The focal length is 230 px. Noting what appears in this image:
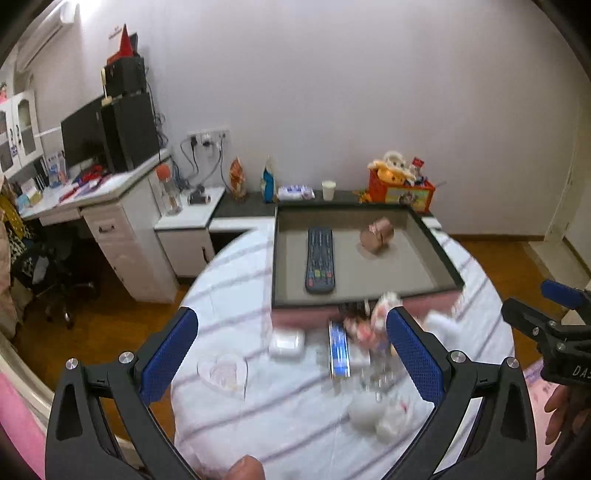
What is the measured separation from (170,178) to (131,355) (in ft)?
3.601

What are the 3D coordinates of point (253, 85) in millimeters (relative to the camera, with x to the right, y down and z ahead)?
(-182, -791, 932)

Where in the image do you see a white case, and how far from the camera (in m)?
[287, 341], 0.261 m

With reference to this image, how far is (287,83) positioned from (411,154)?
0.802 metres

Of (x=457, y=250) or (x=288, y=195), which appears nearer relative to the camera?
(x=457, y=250)

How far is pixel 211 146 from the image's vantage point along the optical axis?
111.2 centimetres

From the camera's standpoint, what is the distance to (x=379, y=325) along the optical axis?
22.2cm

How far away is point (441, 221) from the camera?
1.414 metres

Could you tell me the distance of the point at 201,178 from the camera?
48.57 inches

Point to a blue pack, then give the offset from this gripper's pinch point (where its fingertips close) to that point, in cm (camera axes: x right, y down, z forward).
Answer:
[339,349], offset (5.6, 8.5, 10.3)

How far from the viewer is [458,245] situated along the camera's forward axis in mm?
405

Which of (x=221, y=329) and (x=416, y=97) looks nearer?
(x=221, y=329)

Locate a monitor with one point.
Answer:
[83, 136]

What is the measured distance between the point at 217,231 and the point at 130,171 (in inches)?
20.96

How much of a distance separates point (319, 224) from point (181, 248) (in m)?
0.874

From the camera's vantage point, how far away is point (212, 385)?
0.731 ft

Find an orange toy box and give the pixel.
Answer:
(401,188)

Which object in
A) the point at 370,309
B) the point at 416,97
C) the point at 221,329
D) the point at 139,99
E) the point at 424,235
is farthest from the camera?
the point at 416,97

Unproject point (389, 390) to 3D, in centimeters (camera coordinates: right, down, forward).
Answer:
(11.9, 17.7, 21.1)

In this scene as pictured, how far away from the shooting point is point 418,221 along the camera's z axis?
0.397 m

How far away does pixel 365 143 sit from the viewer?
1115 millimetres

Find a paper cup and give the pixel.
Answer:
(328, 190)

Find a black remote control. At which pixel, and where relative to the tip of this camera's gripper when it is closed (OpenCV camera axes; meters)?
[320,260], offset (0.050, -0.006, 0.238)
